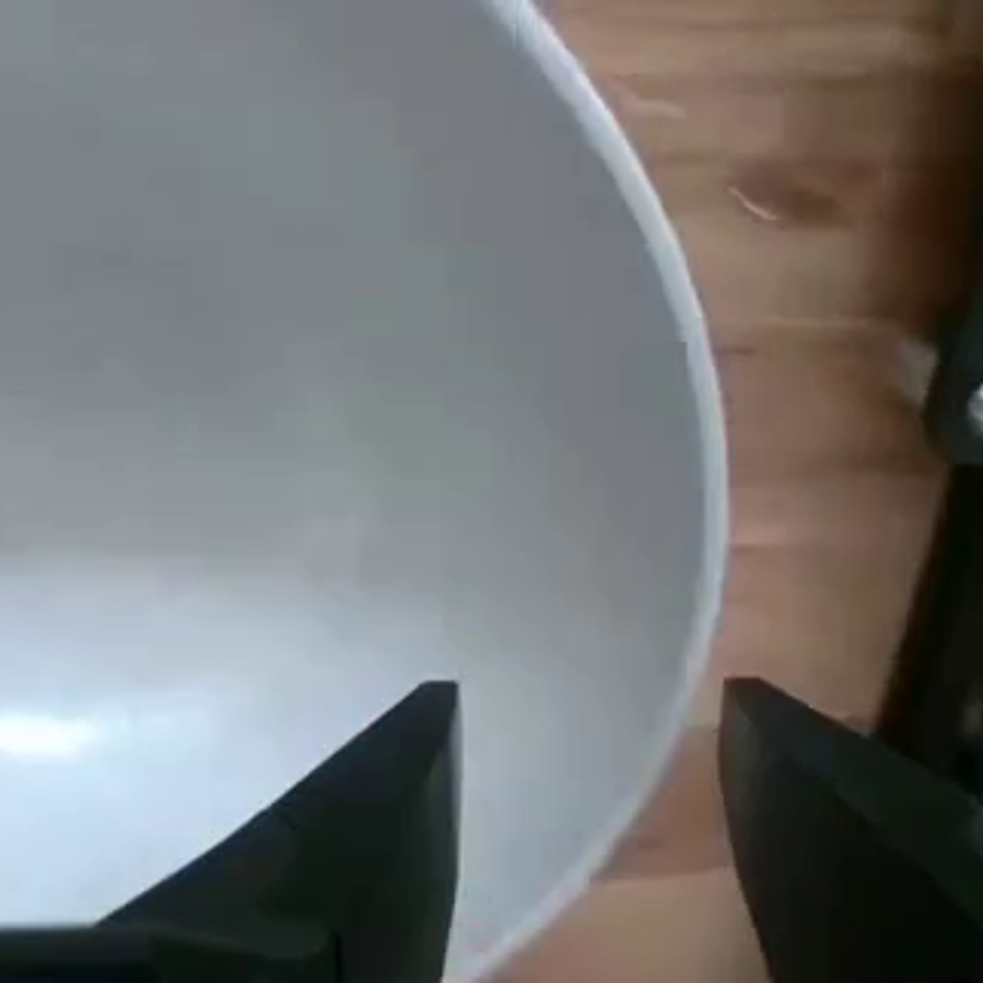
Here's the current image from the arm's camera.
distance left right from fingers to the white bowl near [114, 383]?
a) 0.074 metres to the right
b) 0.074 metres to the left
Answer:
b)
How far does the hand need to go straight ahead to be even with the white bowl?
a) 0.137 metres
b) 0.062 metres
Answer:
b)
vertical distance from gripper axis to the white bowl (end-effector frame)?
a) 0.025 metres up
b) 0.025 metres down
Answer:
a)
